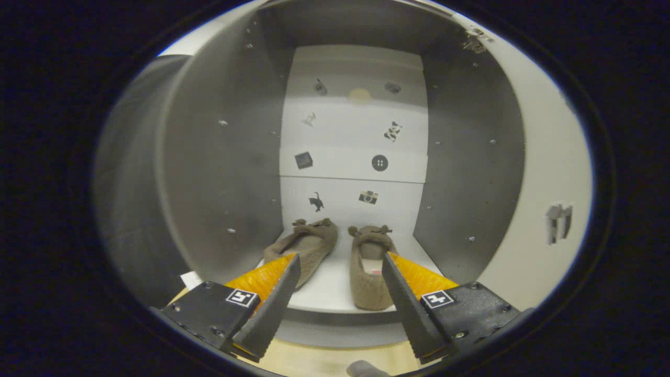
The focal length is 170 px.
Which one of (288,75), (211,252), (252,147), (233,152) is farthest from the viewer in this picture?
(288,75)

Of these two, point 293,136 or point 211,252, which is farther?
point 293,136

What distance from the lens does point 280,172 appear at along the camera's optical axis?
37.7 centimetres

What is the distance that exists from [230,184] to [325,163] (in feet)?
0.746

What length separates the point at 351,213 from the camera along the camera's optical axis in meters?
0.396

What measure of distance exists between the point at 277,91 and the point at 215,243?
1.118 ft

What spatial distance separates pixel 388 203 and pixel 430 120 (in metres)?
0.259

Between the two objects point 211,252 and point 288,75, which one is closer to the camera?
point 211,252

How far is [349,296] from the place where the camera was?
0.615 feet

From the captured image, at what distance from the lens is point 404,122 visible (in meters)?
0.349

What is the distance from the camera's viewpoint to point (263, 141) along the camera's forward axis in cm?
27.4

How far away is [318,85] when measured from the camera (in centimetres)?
33.7

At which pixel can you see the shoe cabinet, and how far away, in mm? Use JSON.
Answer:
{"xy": [471, 157], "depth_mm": 204}

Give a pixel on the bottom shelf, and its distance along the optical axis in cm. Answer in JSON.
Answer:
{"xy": [328, 292], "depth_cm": 19.4}

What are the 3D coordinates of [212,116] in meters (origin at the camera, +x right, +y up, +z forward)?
(-0.147, 0.100, 0.133)

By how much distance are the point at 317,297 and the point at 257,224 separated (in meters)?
0.176

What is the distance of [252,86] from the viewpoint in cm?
18.7

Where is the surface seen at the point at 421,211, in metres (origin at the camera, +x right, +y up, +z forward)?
(0.200, -0.060, 0.379)

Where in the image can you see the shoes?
[366, 280]

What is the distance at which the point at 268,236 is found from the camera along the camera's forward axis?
314mm
